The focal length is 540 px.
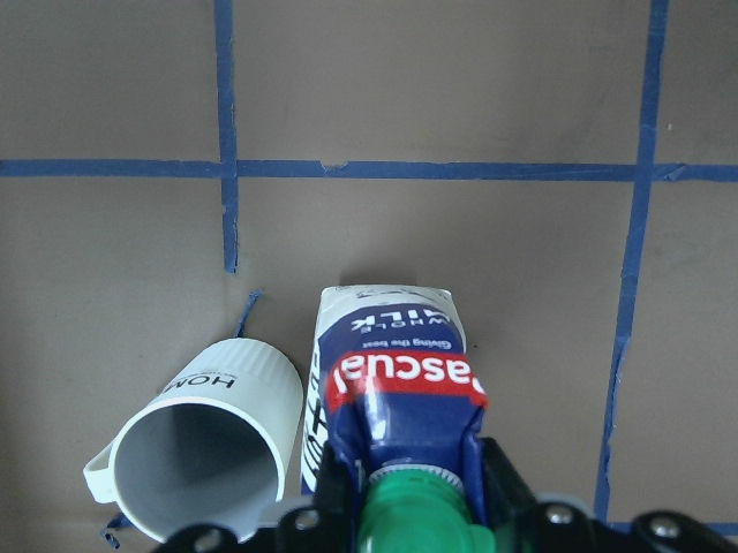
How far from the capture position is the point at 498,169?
31.6cm

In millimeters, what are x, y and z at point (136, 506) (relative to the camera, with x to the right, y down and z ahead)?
(-115, 112, 261)

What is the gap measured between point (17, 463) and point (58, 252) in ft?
0.503

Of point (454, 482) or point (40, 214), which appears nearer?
point (454, 482)

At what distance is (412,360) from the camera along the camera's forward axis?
0.158m

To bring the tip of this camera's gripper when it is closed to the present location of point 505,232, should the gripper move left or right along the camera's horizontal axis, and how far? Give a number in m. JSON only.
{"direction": "right", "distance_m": 0.069}

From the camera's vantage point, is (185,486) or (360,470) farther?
(185,486)

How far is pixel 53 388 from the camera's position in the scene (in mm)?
350

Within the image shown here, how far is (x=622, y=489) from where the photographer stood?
0.360 meters

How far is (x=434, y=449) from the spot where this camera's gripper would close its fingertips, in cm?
2.1

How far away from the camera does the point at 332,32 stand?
0.988 feet

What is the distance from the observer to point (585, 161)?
315mm

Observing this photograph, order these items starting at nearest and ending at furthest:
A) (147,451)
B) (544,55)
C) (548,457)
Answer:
(147,451) → (544,55) → (548,457)

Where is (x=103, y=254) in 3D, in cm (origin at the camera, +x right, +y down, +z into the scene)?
(-16.5, -1.4, 33.0)

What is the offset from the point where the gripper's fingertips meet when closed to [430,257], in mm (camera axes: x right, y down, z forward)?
(24, -69, 168)

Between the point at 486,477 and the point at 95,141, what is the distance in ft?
0.958

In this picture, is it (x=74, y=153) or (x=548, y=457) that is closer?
(x=74, y=153)

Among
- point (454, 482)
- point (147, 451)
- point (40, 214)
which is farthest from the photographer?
point (40, 214)

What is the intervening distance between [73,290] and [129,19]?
0.166m

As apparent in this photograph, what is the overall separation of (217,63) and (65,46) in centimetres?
8.8

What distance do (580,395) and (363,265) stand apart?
0.164 m

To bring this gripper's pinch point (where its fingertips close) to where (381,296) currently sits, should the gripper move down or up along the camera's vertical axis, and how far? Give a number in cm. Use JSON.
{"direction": "up", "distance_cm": 4.9}

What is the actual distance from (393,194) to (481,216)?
0.054m

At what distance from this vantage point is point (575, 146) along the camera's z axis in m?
0.313

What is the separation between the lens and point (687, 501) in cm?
36.2

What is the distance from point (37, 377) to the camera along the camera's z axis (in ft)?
1.145

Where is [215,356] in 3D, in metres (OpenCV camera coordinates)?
(-0.089, 0.046, 0.306)
